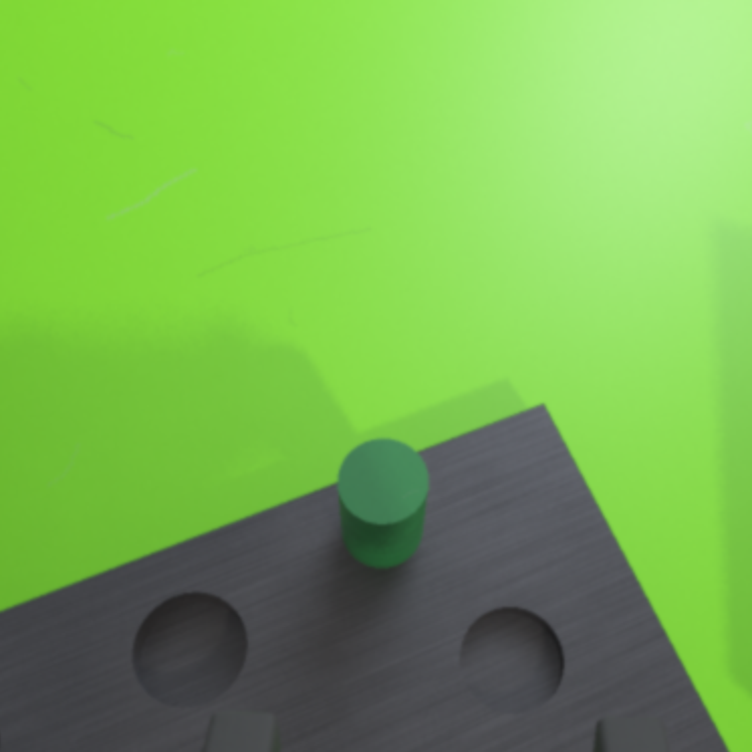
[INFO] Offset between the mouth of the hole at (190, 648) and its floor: 0.8 cm
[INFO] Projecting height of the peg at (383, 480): 2.8 cm
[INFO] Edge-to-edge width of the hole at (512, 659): 2.2 cm
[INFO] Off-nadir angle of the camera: 27 degrees
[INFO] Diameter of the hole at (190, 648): 2.4 cm
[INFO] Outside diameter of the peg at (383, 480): 1.8 cm
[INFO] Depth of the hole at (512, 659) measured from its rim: 0.5 cm
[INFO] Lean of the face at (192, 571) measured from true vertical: 90 degrees
